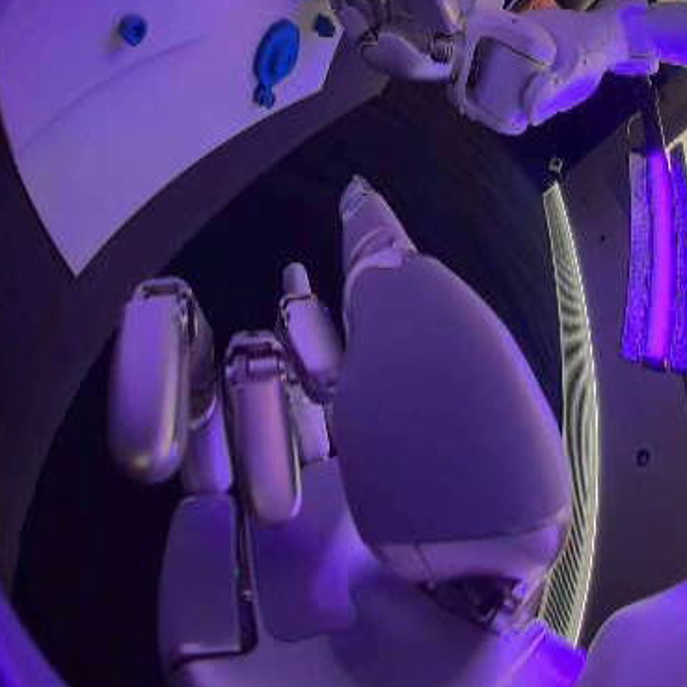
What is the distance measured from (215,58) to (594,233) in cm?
250.6

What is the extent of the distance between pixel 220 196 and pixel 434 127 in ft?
5.151

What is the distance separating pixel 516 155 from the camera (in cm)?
185.9

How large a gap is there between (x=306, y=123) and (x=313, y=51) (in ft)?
0.498

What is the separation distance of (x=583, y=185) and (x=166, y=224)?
3.099 meters

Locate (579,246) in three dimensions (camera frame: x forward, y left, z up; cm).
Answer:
(141.2, -192.7, 58.8)

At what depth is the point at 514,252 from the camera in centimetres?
131.6

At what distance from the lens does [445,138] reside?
4.334 feet

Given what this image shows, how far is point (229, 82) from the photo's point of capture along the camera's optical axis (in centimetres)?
17.2

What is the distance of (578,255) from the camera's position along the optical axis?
4.588ft

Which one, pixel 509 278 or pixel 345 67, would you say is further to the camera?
pixel 509 278

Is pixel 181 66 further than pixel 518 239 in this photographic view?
No

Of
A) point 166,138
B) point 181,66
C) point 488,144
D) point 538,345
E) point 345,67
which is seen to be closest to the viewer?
point 181,66

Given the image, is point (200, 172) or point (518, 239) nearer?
point (200, 172)

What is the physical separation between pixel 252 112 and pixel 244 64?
0.213ft

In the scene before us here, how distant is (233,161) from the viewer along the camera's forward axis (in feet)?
0.912

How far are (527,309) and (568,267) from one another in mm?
786

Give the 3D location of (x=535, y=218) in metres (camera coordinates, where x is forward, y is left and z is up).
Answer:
(1.667, -1.663, 0.842)

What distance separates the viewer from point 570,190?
1670 mm

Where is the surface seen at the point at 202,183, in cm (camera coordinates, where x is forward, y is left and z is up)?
(24.8, 17.1, 14.5)

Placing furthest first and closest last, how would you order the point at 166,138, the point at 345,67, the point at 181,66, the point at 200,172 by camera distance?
the point at 345,67, the point at 200,172, the point at 166,138, the point at 181,66

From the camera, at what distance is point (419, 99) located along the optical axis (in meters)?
1.342

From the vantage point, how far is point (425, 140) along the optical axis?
120.8cm
